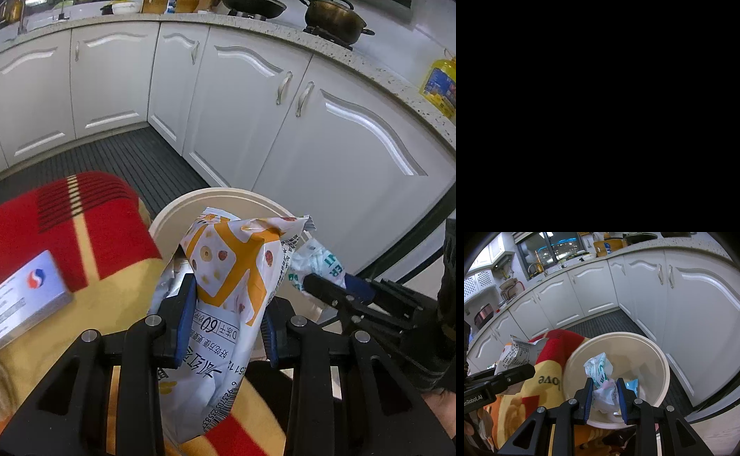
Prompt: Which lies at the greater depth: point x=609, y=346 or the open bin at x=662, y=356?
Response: In terms of distance to the camera, between point x=609, y=346 and the open bin at x=662, y=356 the larger belongs to point x=609, y=346.

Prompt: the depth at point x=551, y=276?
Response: Point x=551, y=276 has a depth from the camera of 0.821m.

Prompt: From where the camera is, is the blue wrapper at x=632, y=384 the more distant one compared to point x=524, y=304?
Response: Nope

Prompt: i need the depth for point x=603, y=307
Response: In this image, the depth of point x=603, y=307 is roughly 1.271m.

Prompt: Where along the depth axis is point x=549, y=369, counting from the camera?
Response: In camera coordinates, point x=549, y=369 has a depth of 0.202m.

